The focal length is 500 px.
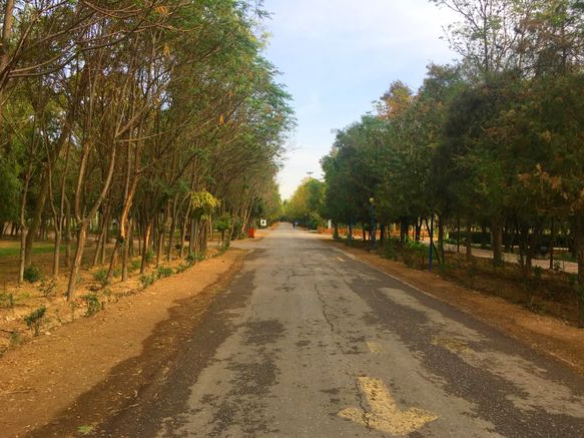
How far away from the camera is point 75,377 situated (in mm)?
5683

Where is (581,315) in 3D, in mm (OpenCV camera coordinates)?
(5574, 1851, 9522)

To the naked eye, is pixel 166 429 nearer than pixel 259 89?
Yes

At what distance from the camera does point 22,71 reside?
6871mm

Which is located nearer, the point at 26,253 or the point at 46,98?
the point at 46,98

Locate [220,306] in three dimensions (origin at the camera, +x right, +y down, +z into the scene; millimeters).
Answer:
(-1559, 1910, 10864)

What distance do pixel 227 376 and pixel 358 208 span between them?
31265 mm

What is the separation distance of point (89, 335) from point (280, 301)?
4687 millimetres

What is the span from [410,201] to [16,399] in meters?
19.2

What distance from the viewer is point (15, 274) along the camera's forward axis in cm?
1742

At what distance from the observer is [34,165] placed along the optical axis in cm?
2050

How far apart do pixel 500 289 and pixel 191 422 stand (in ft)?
43.2

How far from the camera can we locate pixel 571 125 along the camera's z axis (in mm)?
8899

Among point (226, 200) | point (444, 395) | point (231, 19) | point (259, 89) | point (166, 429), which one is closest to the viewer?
point (166, 429)

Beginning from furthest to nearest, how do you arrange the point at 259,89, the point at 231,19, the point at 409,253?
the point at 409,253 > the point at 259,89 > the point at 231,19

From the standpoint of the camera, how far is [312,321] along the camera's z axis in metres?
9.01

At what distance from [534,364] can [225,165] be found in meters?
21.5

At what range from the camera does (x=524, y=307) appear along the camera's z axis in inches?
465

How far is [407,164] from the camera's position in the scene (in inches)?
825

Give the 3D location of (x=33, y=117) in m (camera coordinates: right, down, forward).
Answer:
(-7.29, -2.86, 14.01)

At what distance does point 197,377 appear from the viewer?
5.68m

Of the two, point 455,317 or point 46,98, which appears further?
point 46,98

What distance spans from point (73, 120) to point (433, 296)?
32.4 ft
